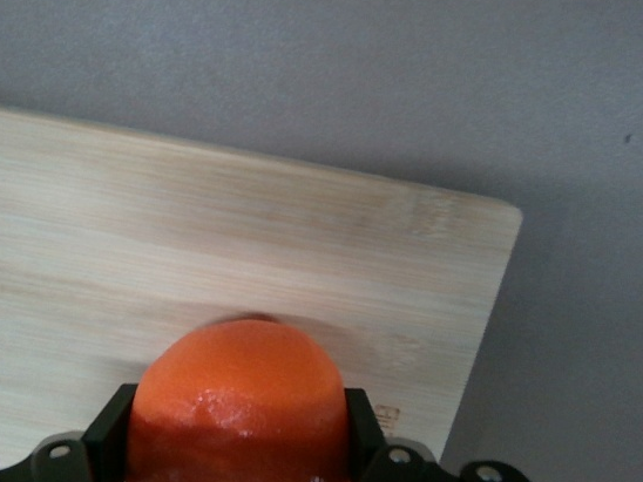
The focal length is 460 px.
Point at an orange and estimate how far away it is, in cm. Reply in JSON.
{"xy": [237, 441], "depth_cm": 12.5}
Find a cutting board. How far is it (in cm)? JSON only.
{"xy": [62, 248], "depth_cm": 16.4}
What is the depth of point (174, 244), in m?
0.16
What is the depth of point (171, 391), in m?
0.13
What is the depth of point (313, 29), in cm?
15.5
